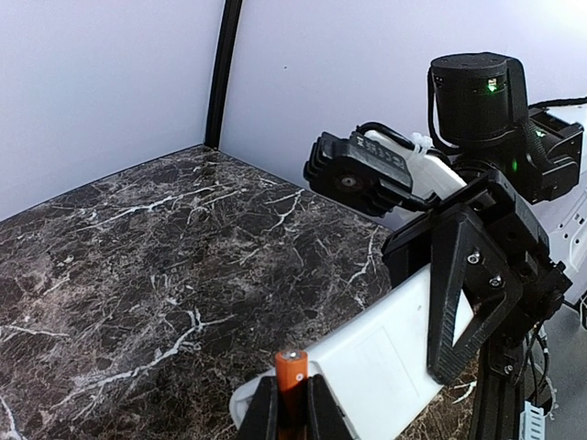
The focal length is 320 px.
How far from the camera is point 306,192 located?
65.0 cm

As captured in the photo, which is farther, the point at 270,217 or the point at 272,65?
the point at 272,65

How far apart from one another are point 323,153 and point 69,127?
0.53m

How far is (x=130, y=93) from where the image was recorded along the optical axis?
54.6 centimetres

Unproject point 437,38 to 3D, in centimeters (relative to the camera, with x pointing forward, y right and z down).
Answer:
(47.0, 28.3, -34.0)

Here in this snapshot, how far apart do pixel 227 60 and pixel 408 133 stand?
0.47 metres

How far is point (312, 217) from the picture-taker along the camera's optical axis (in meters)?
0.57

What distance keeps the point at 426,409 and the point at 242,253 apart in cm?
31.8

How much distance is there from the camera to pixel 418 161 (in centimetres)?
16.4

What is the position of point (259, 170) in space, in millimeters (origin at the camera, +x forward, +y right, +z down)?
(689, -59, -111)

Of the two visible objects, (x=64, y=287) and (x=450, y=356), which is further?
(x=64, y=287)

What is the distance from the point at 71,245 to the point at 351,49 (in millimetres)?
613

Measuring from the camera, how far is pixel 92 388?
23.2 centimetres

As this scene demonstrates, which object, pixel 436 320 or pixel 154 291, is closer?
pixel 436 320

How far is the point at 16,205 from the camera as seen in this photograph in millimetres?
410

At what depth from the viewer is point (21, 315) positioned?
0.863 ft

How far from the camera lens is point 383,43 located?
20.78 inches
